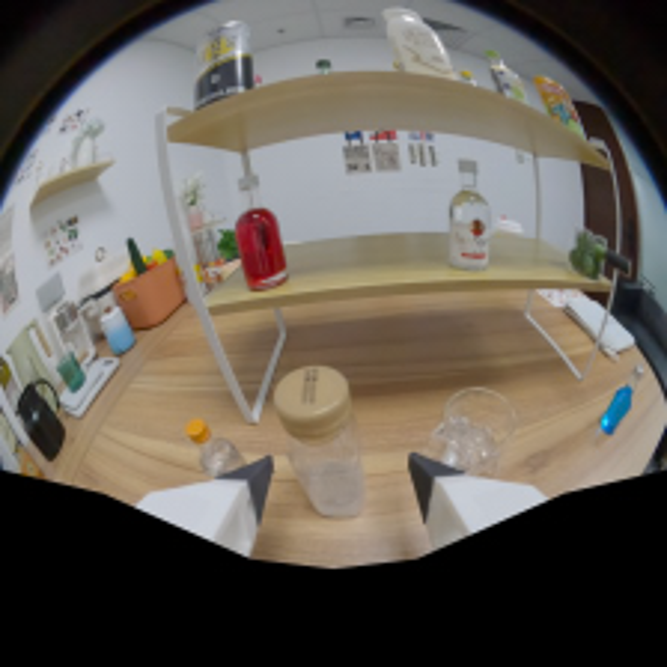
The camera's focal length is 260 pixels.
Tell me the distance from the viewpoint to the light tan cap at pixel x=311, y=403.
=> 117 millimetres
Find the true width of the light tan cap at pixel x=311, y=403.
=> 35 millimetres
